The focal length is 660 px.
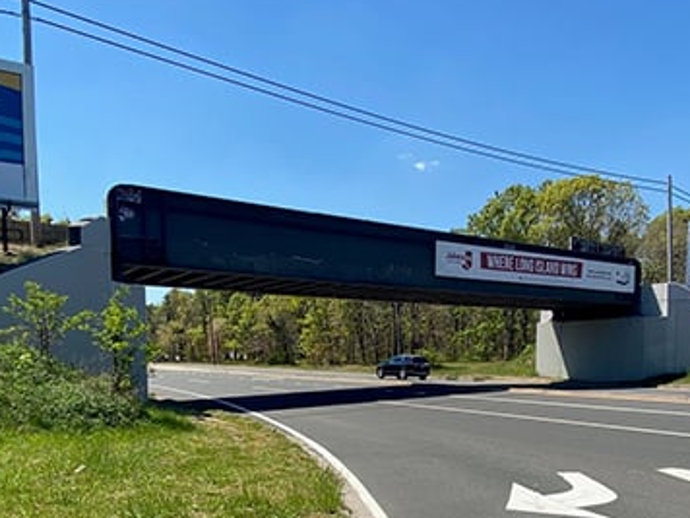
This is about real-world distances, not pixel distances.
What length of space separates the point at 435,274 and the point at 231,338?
5530 centimetres

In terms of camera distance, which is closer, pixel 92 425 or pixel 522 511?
pixel 522 511

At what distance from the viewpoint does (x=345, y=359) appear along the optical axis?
64060 millimetres

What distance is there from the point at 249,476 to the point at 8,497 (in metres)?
2.82

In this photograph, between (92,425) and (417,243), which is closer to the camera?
(92,425)

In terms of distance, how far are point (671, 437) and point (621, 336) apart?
2159 centimetres

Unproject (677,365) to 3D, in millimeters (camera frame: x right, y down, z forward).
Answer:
(15749, 5141, 30217)

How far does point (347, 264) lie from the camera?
2296cm

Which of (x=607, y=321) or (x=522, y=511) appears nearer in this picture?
(x=522, y=511)

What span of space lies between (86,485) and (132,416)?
597 centimetres

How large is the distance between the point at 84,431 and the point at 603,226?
41.8 metres

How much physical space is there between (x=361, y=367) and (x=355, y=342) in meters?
9.26

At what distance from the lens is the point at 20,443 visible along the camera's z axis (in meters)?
9.89

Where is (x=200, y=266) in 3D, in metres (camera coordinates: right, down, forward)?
(-4.11, 0.41, 19.67)

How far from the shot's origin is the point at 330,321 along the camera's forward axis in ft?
210

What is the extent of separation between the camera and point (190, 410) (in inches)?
764

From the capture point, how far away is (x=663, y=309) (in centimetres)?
3043

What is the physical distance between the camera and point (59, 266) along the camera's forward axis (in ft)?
57.5

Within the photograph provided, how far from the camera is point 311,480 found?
8.41 meters

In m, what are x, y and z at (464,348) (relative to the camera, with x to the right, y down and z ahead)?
(10.16, 7.83, 55.17)

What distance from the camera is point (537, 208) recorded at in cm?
4653

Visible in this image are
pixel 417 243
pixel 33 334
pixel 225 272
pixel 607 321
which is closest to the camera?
pixel 33 334

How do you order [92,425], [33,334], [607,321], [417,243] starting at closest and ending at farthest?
[92,425] < [33,334] < [417,243] < [607,321]
